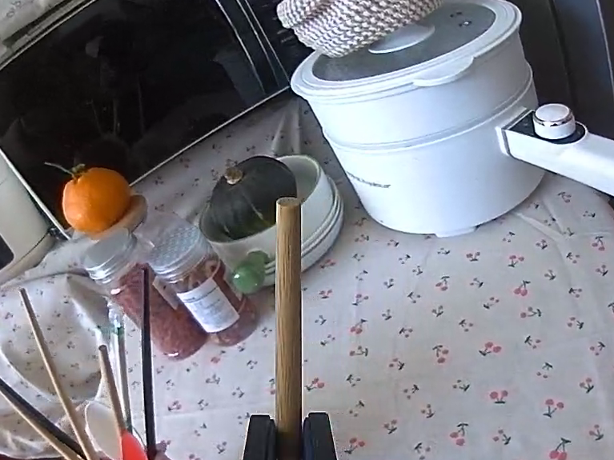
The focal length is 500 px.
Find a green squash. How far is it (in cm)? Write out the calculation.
Pixel: (246, 194)
Endpoints: (221, 236), (278, 160)
Size in pixels = √((278 - 221)² + (236 - 160)²) = 95 px
Actual size ≈ 10.4 cm
Distance from the camera = focal length × actual size / size in pixels = 500 × 10.4 / 95 = 54.7 cm
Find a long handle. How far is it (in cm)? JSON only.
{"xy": [290, 450], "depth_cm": 11.8}
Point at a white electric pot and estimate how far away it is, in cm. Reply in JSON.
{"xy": [446, 71], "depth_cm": 33.0}
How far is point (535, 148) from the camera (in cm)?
35.0
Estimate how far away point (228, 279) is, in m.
0.478
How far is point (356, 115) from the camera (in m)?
0.397
